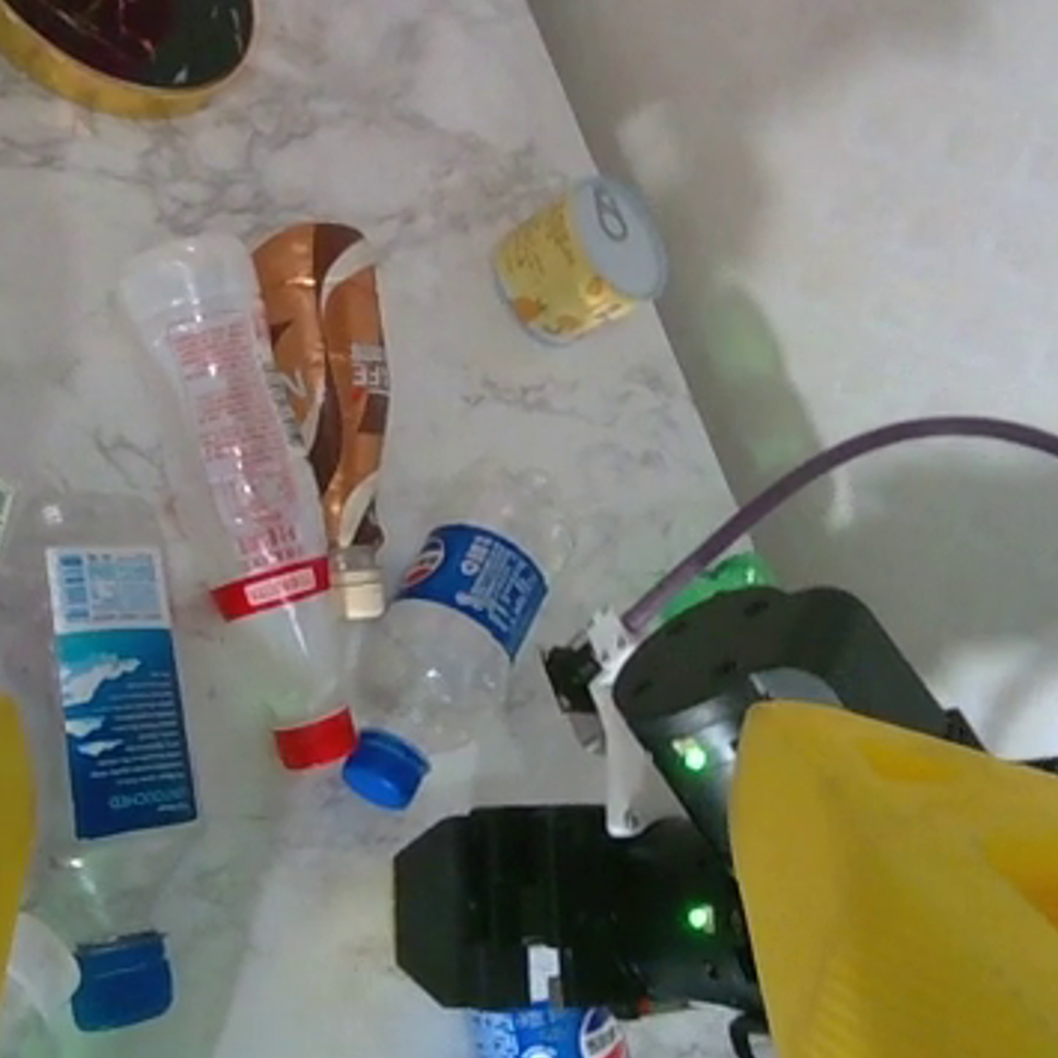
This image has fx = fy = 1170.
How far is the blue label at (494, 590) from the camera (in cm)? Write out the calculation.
Physical size ≈ 5.5 cm
Edge pixels: (421, 554), (538, 612)
Size in the image = √((538 - 421)² + (612 - 554)²) = 131 px
Distance from the camera = focal length × physical size / size in the image = 1170 × 5.5 / 131 = 49.1 cm
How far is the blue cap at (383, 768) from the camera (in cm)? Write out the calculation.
Physical size ≈ 2.9 cm
Edge pixels: (352, 753), (419, 787)
Size in the image = √((419 - 352)² + (787 - 753)²) = 75 px
Distance from the camera = focal length × physical size / size in the image = 1170 × 2.9 / 75 = 45.2 cm
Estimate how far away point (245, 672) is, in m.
0.458
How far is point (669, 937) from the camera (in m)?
0.357
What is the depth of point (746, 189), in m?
0.760
